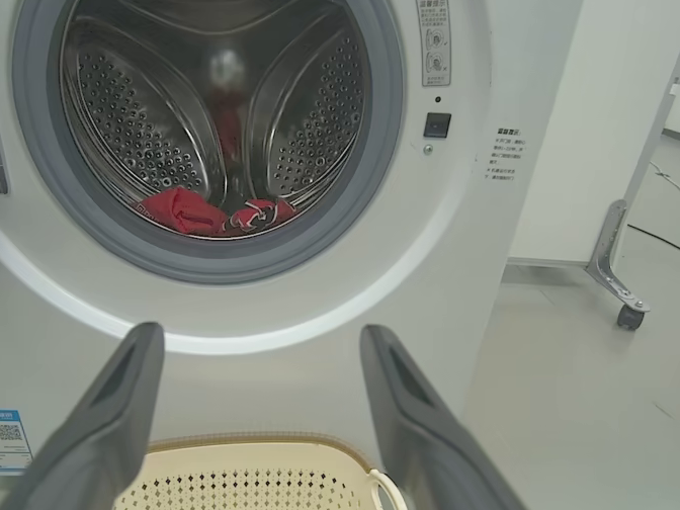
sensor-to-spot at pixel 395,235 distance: 48.0 cm
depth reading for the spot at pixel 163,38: 62.3 cm
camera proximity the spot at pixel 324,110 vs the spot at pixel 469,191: The spot at pixel 469,191
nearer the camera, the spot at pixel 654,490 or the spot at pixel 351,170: The spot at pixel 351,170
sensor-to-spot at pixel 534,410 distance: 82.1 cm
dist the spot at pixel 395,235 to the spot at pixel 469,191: 7.5 cm
